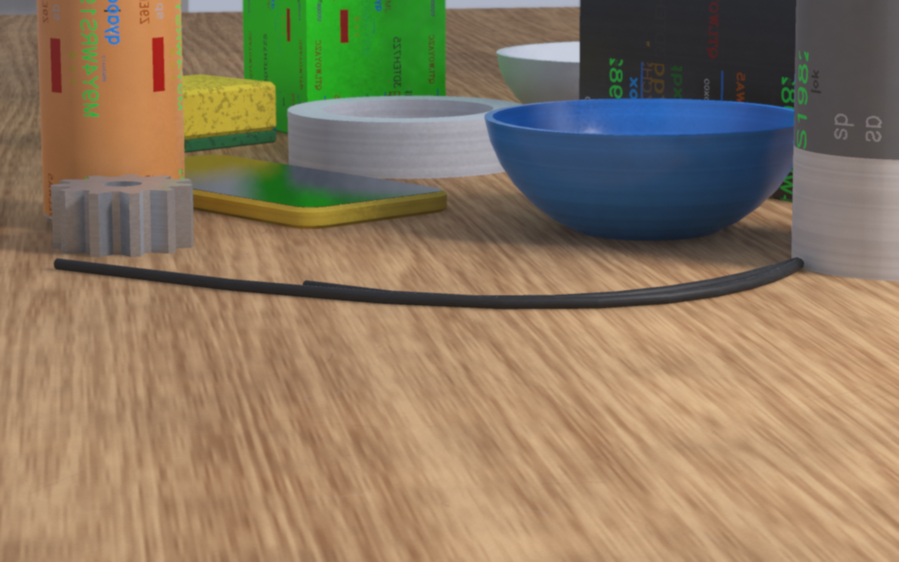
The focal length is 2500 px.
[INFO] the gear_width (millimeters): 50
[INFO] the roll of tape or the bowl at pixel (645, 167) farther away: roll of tape
